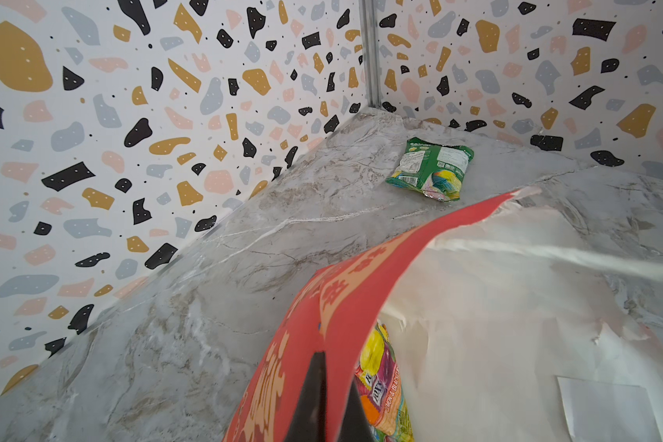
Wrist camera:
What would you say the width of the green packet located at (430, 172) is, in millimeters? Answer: 119 millimeters
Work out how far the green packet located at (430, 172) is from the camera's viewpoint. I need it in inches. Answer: 19.0 inches
